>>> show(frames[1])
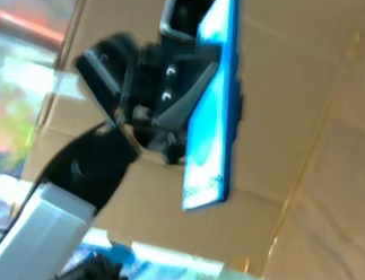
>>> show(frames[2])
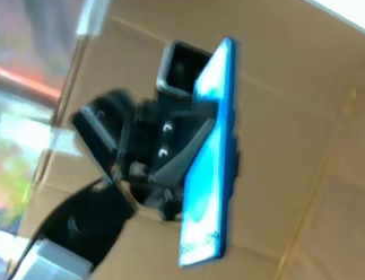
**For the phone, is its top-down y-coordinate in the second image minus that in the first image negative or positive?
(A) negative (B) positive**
(B)

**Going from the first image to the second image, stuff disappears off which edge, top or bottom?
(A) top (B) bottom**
(B)

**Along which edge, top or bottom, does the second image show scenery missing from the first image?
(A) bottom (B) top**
(B)

